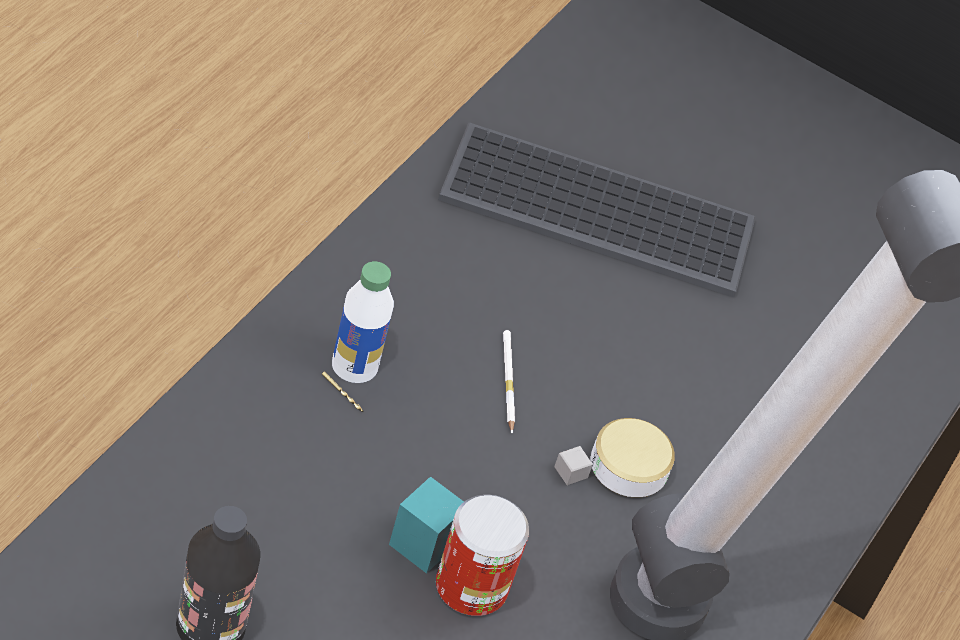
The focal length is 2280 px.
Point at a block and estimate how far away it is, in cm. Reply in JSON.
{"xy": [425, 524], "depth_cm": 223.4}
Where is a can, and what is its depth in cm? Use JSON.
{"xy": [482, 555], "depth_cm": 217.6}
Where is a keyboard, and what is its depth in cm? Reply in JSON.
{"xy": [599, 209], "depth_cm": 264.6}
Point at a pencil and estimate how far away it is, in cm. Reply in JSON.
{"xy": [509, 379], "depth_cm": 245.8}
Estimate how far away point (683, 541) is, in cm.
219.7
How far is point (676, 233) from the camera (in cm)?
264.4
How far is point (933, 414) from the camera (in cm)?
255.3
